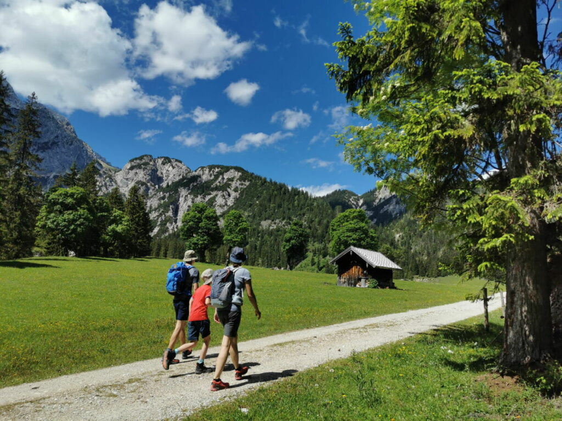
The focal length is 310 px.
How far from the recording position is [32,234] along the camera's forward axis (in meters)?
48.0

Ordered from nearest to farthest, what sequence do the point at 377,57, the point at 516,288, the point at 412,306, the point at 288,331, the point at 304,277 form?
the point at 516,288 → the point at 377,57 → the point at 288,331 → the point at 412,306 → the point at 304,277

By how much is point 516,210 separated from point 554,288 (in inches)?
135

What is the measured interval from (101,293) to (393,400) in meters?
21.3

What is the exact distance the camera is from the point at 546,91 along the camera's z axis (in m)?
5.15

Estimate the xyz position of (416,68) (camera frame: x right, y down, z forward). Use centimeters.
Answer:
(297, -310, 678)

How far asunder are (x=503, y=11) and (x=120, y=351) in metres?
13.1

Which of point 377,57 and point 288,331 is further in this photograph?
point 288,331

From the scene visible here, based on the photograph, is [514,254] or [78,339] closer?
[514,254]

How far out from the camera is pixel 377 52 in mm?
7156

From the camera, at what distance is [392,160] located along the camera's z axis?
10.1m

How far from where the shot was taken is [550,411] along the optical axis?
4.73m

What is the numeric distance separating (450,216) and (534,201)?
1.25m

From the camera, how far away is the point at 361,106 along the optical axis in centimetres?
867

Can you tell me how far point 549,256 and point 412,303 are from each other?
2055cm

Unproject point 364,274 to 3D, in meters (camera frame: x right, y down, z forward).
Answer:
(11.09, 8.53, 41.41)

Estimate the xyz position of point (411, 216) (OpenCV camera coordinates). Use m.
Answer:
(3.39, 0.16, 8.06)

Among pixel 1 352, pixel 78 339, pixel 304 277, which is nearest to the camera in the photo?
pixel 1 352

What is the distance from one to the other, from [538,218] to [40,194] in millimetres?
71085

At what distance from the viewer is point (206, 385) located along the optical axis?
250 inches

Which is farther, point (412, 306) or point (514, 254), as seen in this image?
point (412, 306)

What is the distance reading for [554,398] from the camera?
508 centimetres

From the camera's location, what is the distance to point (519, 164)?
19.1 feet
